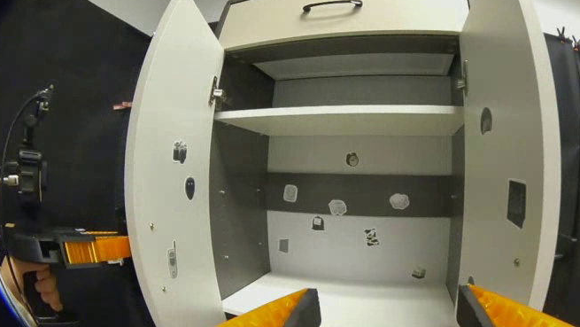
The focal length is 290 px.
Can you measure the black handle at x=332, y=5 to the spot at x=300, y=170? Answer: About 492mm
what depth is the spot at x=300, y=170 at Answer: About 799mm
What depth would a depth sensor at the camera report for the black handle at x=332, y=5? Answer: About 468mm
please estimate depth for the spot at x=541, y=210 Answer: About 131mm
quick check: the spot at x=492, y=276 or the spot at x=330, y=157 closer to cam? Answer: The spot at x=492, y=276
